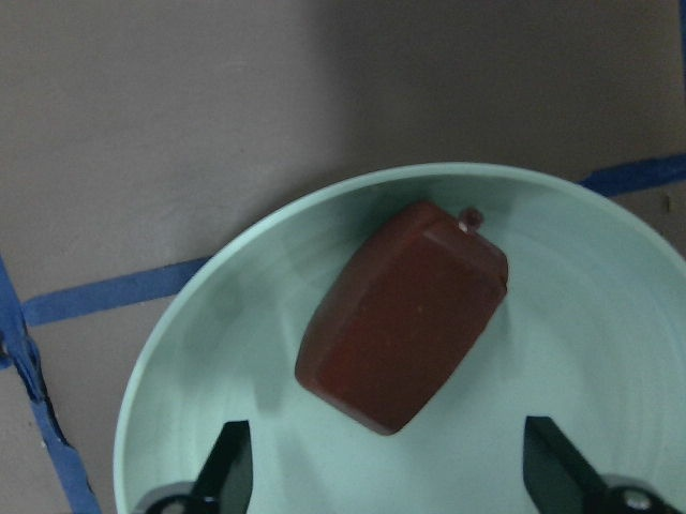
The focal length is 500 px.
what is distance of the spot at (x=532, y=448) to the camera
(in cm) Leave out the unit.
14.4
how far apart the spot at (x=532, y=448) and the spot at (x=664, y=378)
(in cm) Leave out the unit.
6.0
the depth at the spot at (x=355, y=437)? (in cm) Leave out the unit.
17.4
How far is the spot at (x=369, y=459) from where the picture was taken? (in cm) Leave out the unit.
17.7
